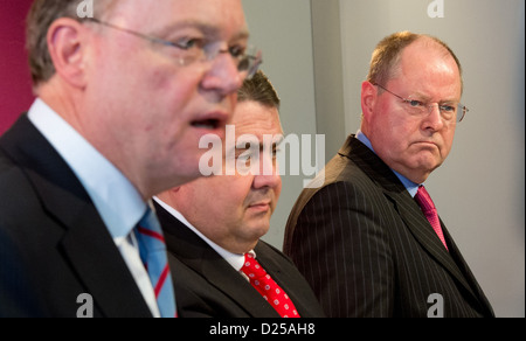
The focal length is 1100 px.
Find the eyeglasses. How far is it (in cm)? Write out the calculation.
Location: (202, 50)
Endpoints: (85, 20), (258, 64)
Span in the image = √((258 − 85)² + (64 − 20)²) = 179 px
True span ≈ 17.6 cm
Depth = focal length × true span / span in the image = 1100 × 17.6 / 179 = 108.2 cm
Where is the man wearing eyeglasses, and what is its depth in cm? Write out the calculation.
Location: (389, 197)
Endpoints: (373, 314), (413, 34)
Span in the image = √((413 − 373)² + (314 − 34)²) = 283 px
True span ≈ 43.1 cm
Depth = focal length × true span / span in the image = 1100 × 43.1 / 283 = 167.5 cm
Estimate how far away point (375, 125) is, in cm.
181.1
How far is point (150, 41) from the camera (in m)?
1.055
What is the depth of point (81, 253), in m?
1.025
